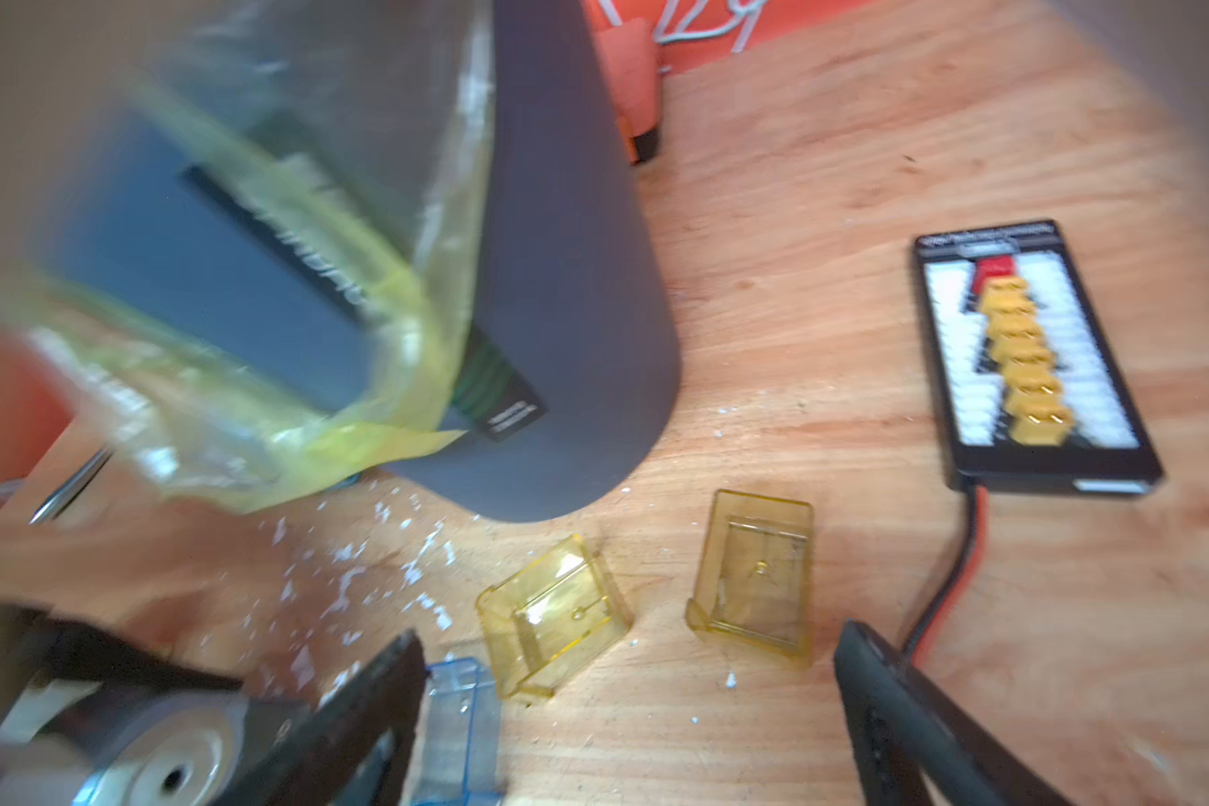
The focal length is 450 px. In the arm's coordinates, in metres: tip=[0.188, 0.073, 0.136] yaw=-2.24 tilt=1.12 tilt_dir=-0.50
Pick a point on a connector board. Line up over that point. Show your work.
Connector board: pixel (1041, 424)
Spot straight below the gripper: (732, 698)
Offset right in the image ≈ 0.143 m
Offset up in the image ≈ 0.087 m
Image right, in the arm's axes = (cos(yaw), sin(yaw)) = (cos(-2.24), sin(-2.24)) = (-0.620, -0.784)
Image up, in the arm's axes = (-sin(yaw), cos(yaw)) = (0.784, -0.620)
Move = offset right × image right + offset up × image up = 0.143 × (-0.620, -0.784) + 0.087 × (0.784, -0.620) = (-0.020, -0.166) m
Target = tip + move = (0.188, 0.073) + (-0.020, -0.166) = (0.168, -0.093) m
Length of the move = √((-0.020)² + (-0.166)²) = 0.167 m
Lined up before the move (within 0.02 m)? 0.167 ≥ 0.02, so no
